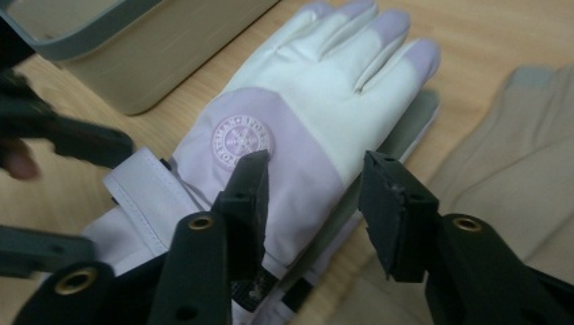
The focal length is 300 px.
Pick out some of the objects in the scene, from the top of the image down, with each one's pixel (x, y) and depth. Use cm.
1. beige plastic bin: [131, 53], 23.7 cm
2. white and lavender glove: [328, 87], 14.8 cm

